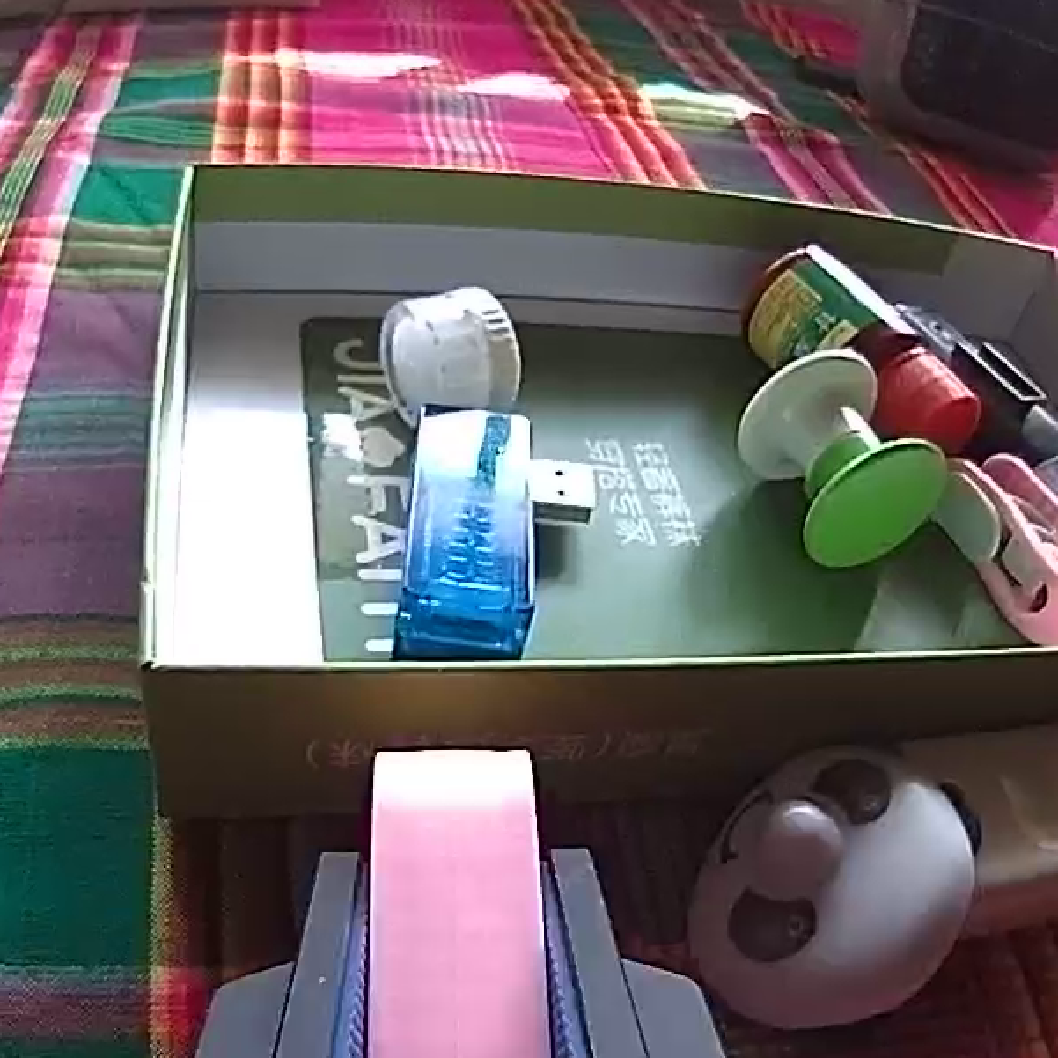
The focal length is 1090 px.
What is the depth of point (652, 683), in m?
0.142
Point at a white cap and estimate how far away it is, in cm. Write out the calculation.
Location: (451, 344)
Endpoints: (381, 362), (517, 346)
Size in the image = √((517 - 381)² + (362 - 346)²) = 137 px
True size ≈ 2.7 cm
Depth = focal length · true size / size in the image = 1090 · 2.7 / 137 = 21.5 cm
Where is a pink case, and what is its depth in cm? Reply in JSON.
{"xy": [1046, 555], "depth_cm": 19.6}
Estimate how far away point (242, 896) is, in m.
0.150
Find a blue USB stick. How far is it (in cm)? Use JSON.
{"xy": [474, 537], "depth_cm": 17.9}
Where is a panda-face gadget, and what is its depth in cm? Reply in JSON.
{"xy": [826, 889], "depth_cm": 13.9}
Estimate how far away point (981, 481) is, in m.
0.209
